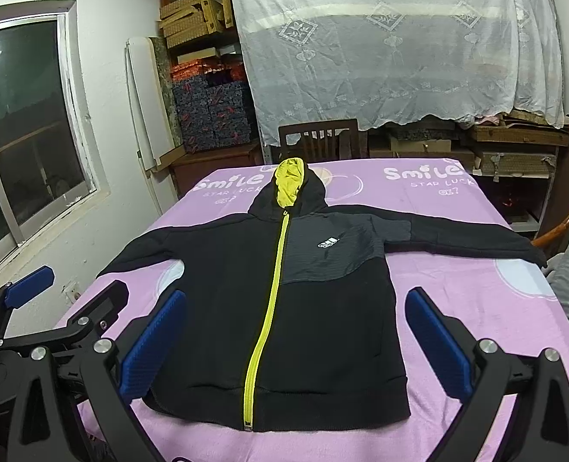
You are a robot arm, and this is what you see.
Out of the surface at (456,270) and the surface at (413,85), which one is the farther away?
The surface at (413,85).
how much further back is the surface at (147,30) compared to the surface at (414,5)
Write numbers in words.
Thirty-eight centimetres.
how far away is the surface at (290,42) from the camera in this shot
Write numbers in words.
One hundred six centimetres.
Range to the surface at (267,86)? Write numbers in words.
One hundred twenty centimetres.
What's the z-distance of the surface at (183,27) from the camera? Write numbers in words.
One hundred twenty-three centimetres.
